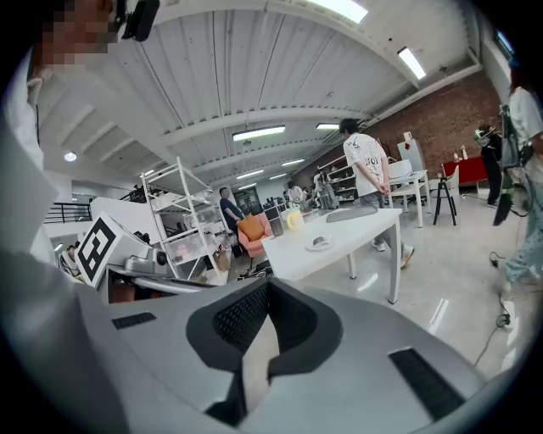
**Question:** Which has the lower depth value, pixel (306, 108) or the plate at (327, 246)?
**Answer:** The plate at (327, 246)

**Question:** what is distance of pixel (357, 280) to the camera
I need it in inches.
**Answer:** About 43.7 in

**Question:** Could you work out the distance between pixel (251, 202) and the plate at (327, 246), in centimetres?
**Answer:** About 443.9 cm

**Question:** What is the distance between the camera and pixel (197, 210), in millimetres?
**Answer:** About 2344 mm

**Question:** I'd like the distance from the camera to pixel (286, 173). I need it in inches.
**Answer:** About 203.5 in

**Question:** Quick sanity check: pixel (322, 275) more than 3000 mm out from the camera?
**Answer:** No

